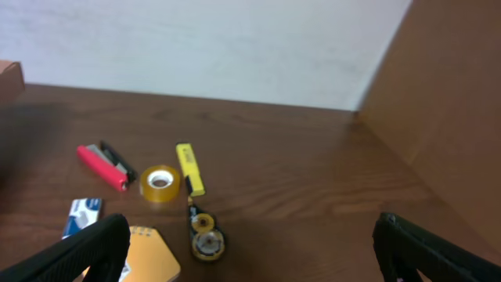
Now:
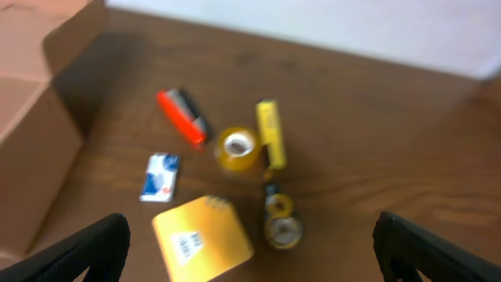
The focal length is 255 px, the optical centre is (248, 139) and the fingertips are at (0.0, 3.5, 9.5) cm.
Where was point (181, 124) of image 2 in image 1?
[102, 171]
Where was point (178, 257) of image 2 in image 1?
out of view
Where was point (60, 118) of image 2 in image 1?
out of view
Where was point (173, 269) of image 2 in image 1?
out of view
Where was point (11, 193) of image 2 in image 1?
out of view
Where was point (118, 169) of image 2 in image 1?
[36, 220]
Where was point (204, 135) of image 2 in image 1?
[126, 175]
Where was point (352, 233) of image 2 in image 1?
[270, 235]
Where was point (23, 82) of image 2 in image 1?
out of view
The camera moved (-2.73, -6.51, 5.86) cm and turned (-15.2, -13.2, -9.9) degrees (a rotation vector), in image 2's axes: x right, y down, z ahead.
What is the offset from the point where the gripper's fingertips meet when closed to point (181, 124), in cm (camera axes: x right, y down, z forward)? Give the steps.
Match in image 1: (102, 171)
Lens distortion: small
Without the rotation = (102, 171) rotated by (15.2, 13.2, 9.9) degrees = (173, 84)
Disparity in y = 84 - 124 = -40 px
Pixels from centre = 84 - 139 = -55 px
Depth = (focal length * move down - pixels from centre * move ahead) / disparity = (255 * (-6.51) - (-55) * 5.86) / (-40) = (-1660.05 - (-322.3)) / (-40) = -1337.75 / (-40) = 33.4 cm
Right of the camera = (x - centre x) * depth / focal length = (181 - 248) * 33.4 / 255 = -8.8 cm
Down from the camera = (y - centre y) * depth / focal length = (124 - 139) * 33.4 / 255 = -2.0 cm
Offset = (right, down, depth) - fingertips = (-8.8, -2.0, 33.4) - (0.0, 3.5, 9.5) = (-8.8, -5.5, 23.9) cm
Between the fingers? no
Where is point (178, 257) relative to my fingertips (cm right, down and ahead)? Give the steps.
Match in image 1: out of view, so can't triangulate
Depth: about 24.7 cm
Right of the camera = (x - centre x) * depth / focal length = (178 - 248) * 24.7 / 255 = -6.8 cm
Down from the camera = (y - centre y) * depth / focal length = (257 - 139) * 24.7 / 255 = 11.4 cm
Offset = (right, down, depth) - fingertips = (-6.8, 11.4, 24.7) - (0.0, 3.5, 9.5) = (-6.8, 7.9, 15.2) cm
Between the fingers? no
